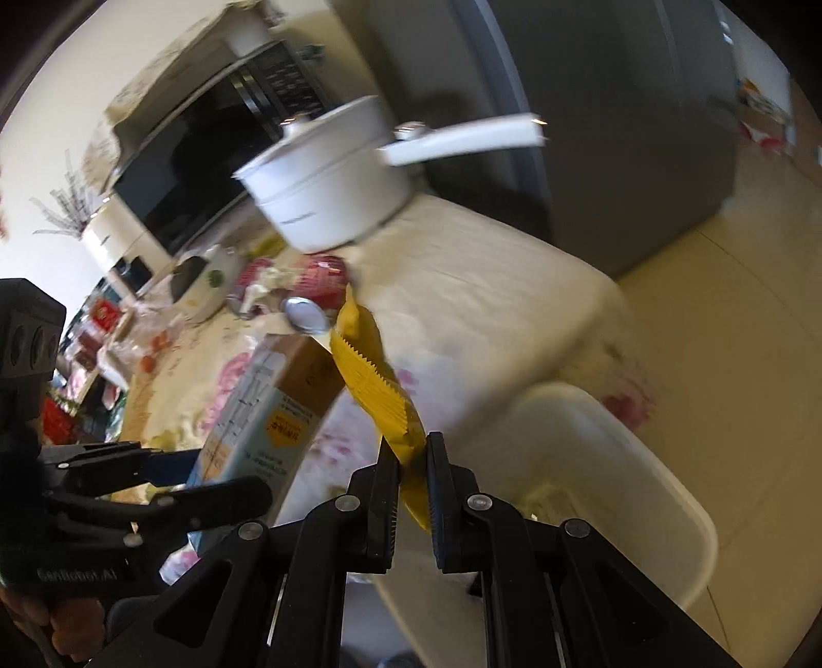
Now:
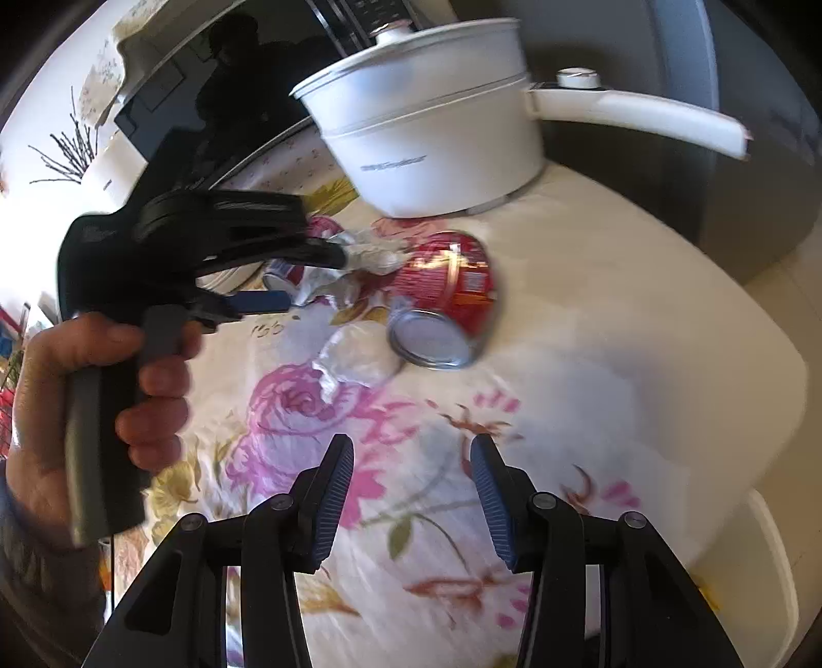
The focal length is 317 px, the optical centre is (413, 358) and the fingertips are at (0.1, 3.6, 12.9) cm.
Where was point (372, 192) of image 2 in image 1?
[292, 238]
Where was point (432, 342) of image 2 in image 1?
[308, 318]
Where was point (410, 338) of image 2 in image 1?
[297, 318]
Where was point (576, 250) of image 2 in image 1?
[410, 251]
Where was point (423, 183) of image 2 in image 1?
[320, 228]
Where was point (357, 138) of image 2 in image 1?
[276, 205]
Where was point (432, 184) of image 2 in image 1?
[326, 227]
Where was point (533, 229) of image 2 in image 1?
[388, 245]
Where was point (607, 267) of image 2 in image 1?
[426, 256]
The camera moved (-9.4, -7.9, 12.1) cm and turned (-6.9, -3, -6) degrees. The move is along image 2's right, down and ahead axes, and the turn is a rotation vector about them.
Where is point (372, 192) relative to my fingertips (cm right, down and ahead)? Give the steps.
Match in image 1: (292, 238)
Lens distortion: too large to triangulate
Depth ≈ 27.4 cm
Right of the camera ≈ -3.9 cm
Down from the camera ≈ -16.1 cm
From the fingertips = (right, down, depth) - fingertips = (-3.9, -16.1, 27.4) - (0.1, 3.6, 12.9) = (-4.0, -19.7, 14.5) cm
Between the fingers? no
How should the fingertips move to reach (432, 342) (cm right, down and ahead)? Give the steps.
Match in image 1: (308, 318)
Lens distortion: too large to triangulate
Depth ≈ 18.4 cm
Right of the camera = (x - centre x) · depth / focal length = (432 - 413) · 18.4 / 317 = 1.1 cm
Down from the camera = (y - centre y) · depth / focal length = (342 - 358) · 18.4 / 317 = -0.9 cm
From the fingertips = (right, down, depth) - fingertips = (1.1, -0.9, 18.4) - (0.1, 3.6, 12.9) = (1.0, -4.5, 5.5) cm
Between the fingers? no
